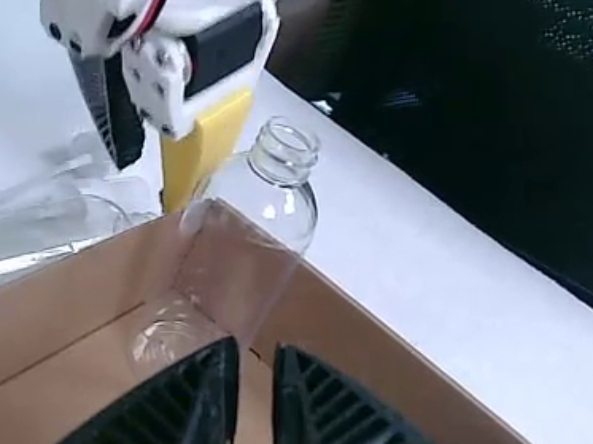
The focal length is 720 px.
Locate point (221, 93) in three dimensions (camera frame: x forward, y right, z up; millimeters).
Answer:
(236, -24, 42)

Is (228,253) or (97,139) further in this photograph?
(97,139)

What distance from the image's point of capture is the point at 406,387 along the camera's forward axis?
252 mm

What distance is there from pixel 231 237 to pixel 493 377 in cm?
20.9

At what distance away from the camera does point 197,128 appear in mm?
239

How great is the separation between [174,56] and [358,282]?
211mm

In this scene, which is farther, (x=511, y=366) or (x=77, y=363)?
(x=511, y=366)

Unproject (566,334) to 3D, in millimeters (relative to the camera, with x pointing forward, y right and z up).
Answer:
(438, 161, -68)

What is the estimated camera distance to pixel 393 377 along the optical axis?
254mm

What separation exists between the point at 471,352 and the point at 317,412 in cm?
28.9

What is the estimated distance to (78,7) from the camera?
0.22m

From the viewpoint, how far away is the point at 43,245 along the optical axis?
0.31 m

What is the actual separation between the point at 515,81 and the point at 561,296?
0.576 ft

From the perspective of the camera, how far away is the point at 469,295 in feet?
1.41

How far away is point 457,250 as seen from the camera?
469 mm

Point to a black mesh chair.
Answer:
(589, 75)

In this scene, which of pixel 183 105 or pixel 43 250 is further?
pixel 43 250

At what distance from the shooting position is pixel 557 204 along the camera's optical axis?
57.9 centimetres
